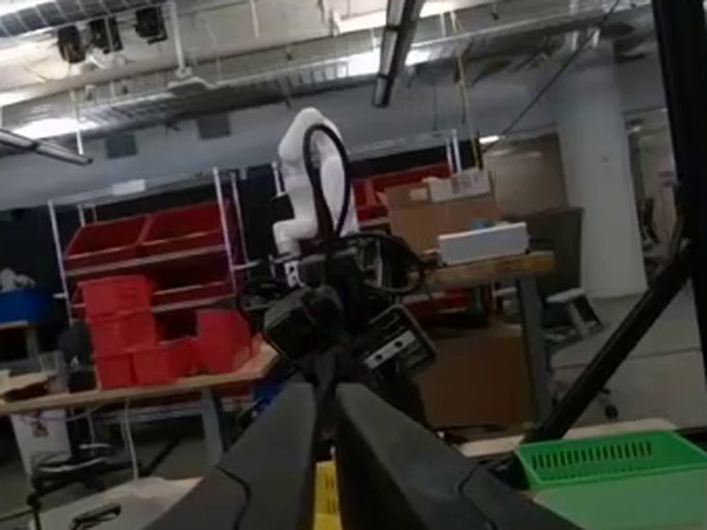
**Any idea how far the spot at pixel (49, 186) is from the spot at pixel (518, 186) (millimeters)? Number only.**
3427

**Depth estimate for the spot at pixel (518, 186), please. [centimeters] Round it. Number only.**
511

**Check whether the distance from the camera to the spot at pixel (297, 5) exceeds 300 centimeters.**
Yep

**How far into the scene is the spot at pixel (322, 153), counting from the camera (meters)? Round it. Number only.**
2.40

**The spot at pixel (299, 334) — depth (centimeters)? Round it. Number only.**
59

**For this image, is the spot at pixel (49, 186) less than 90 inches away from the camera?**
Nope

